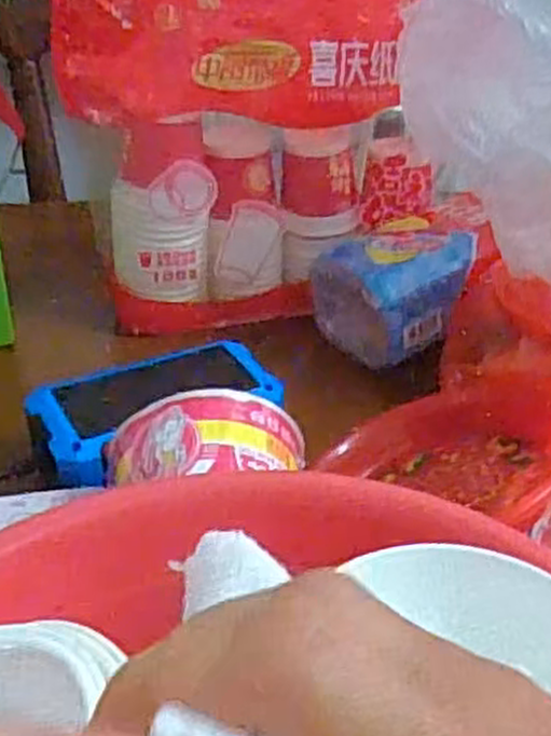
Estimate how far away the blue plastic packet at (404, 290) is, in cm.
62.8
